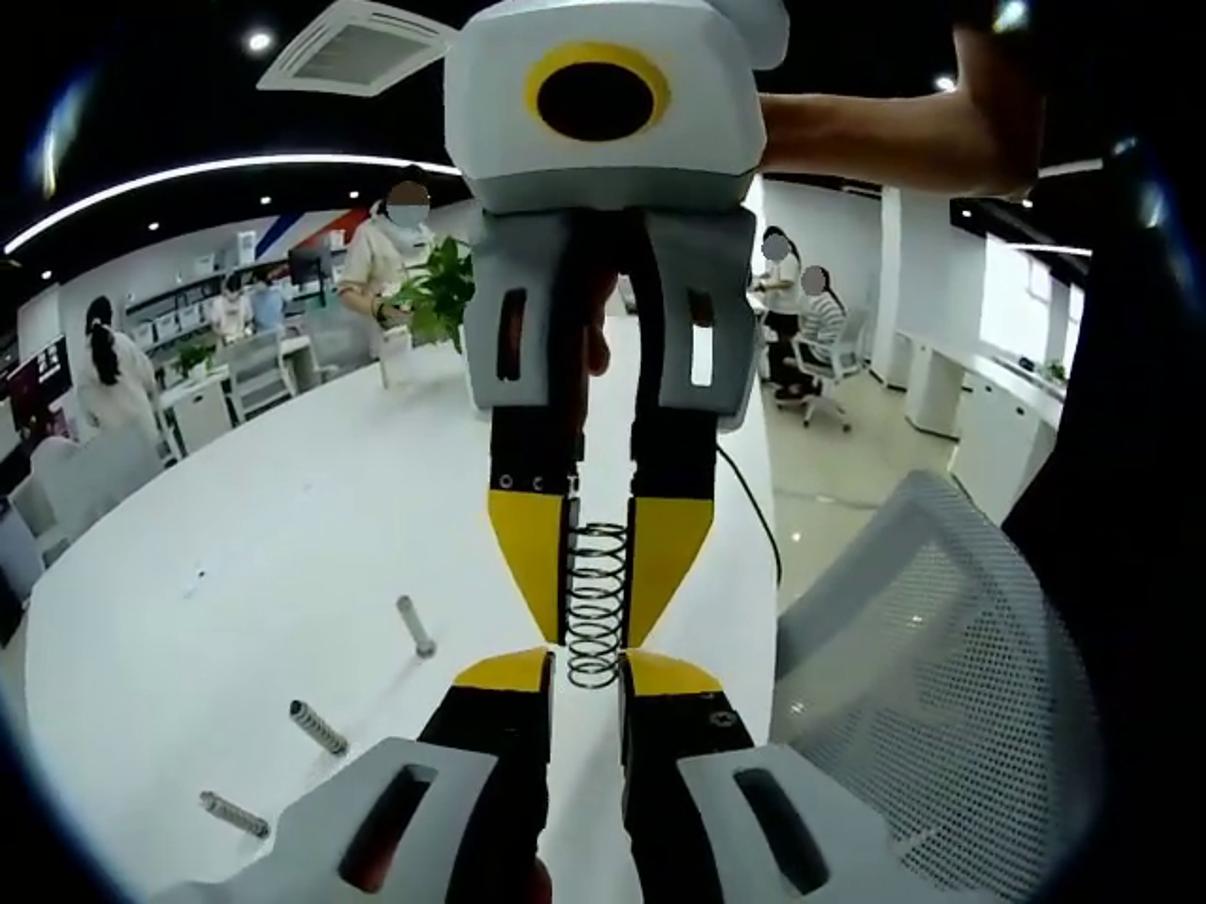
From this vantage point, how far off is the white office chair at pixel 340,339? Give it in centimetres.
213.5 cm
